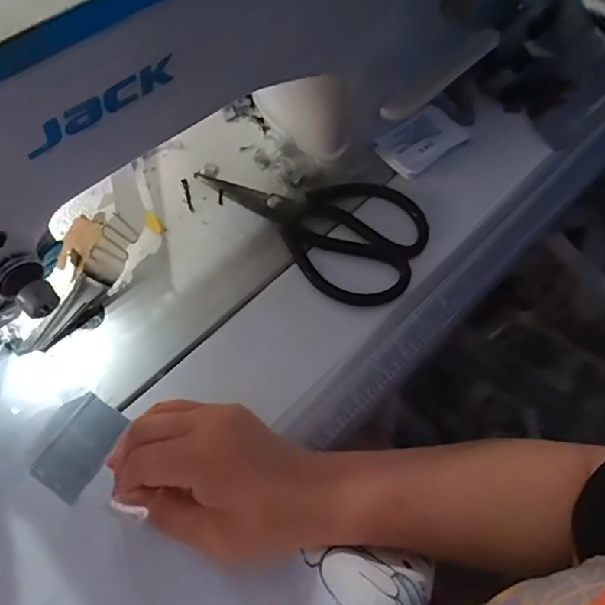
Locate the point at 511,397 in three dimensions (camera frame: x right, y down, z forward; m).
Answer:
(0.260, 0.118, 0.667)

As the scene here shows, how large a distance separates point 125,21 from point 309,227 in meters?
0.226

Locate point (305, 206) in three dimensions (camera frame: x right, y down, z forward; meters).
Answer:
(0.003, -0.077, 0.432)

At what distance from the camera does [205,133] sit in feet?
1.505

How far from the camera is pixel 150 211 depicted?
1.393ft

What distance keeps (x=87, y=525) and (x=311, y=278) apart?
22.0 centimetres

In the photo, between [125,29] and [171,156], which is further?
[171,156]

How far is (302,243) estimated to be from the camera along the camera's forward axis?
0.416m

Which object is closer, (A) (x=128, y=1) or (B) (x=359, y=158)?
(A) (x=128, y=1)

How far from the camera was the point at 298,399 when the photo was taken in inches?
14.76

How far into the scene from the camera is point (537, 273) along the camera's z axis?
64.1cm

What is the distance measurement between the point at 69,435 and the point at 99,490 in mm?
41

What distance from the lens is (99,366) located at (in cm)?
37.3

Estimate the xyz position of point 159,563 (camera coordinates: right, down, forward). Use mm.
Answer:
(-87, 158, 324)

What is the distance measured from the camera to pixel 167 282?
15.90 inches

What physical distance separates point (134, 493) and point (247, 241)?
0.673ft

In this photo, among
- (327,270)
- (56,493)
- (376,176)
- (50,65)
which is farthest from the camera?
(376,176)

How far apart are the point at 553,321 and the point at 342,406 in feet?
1.457

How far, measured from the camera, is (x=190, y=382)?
37.6 cm

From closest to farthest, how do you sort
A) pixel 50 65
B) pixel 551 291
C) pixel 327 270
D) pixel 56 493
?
1. pixel 50 65
2. pixel 56 493
3. pixel 327 270
4. pixel 551 291

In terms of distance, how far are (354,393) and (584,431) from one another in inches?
24.80

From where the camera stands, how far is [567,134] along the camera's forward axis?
1.610ft
